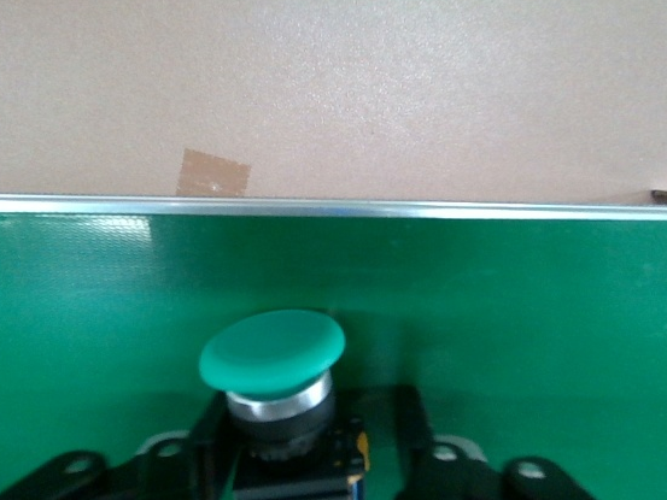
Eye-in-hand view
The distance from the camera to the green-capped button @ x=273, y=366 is 117 mm.
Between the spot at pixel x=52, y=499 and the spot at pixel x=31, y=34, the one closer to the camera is the spot at pixel x=52, y=499.
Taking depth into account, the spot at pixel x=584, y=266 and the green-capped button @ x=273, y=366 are 93 mm apart.
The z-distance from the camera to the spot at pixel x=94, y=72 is 197 mm.
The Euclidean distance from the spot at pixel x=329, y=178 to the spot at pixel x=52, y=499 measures 143 mm.
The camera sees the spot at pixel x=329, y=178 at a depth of 201 mm.
